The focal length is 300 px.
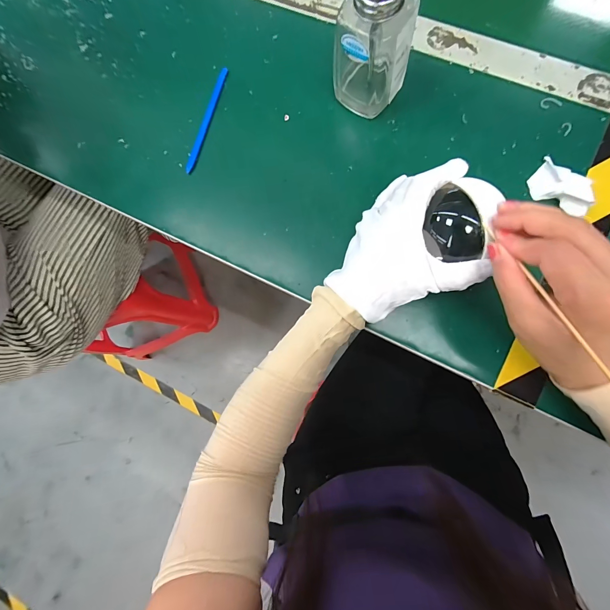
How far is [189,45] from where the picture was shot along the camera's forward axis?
35.7 centimetres

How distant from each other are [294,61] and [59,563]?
1697 millimetres

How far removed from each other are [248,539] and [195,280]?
861 millimetres

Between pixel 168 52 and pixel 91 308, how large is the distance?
45.0 centimetres

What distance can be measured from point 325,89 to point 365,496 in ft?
1.52

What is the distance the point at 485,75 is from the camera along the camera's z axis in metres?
0.32

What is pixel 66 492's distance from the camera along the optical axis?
110.4cm

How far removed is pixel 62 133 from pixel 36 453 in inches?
51.14

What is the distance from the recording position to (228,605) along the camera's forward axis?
0.665ft

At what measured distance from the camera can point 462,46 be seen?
12.67 inches

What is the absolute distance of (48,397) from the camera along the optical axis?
113.3 cm

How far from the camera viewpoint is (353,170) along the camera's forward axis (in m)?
0.32

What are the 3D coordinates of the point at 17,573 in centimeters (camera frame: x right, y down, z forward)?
(-106.0, 98.8, 109.2)

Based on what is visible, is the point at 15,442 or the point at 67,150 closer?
the point at 67,150

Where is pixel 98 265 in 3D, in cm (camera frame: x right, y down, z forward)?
(-38.3, -7.4, 54.9)

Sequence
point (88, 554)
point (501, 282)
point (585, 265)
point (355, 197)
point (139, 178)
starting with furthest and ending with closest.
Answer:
point (88, 554) > point (139, 178) > point (355, 197) > point (501, 282) > point (585, 265)

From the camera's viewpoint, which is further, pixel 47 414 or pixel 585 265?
pixel 47 414

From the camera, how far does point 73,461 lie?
1.08 m

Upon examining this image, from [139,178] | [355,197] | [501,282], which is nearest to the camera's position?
[501,282]

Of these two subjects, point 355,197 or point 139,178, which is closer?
point 355,197

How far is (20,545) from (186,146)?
1649 mm

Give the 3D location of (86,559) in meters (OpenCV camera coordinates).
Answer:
(-0.792, 0.919, 1.072)

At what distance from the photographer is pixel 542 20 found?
1.12m
